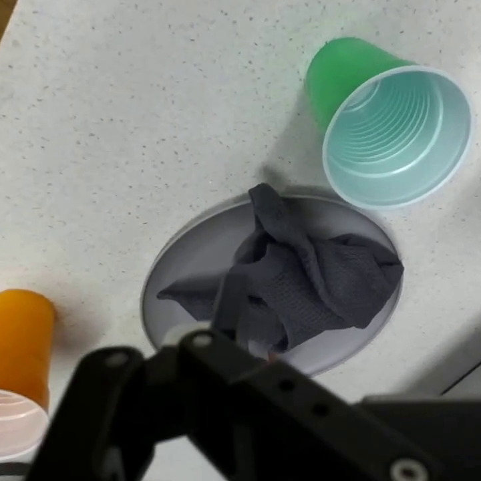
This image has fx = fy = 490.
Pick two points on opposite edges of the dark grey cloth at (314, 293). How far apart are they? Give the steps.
Actual span ≈ 13.3 cm
Edge pixels: (240, 254), (369, 323)
Span in the image = √((369 − 240)² + (323 − 254)²) = 146 px
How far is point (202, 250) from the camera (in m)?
0.445
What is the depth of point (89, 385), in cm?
9.7
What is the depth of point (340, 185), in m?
0.299
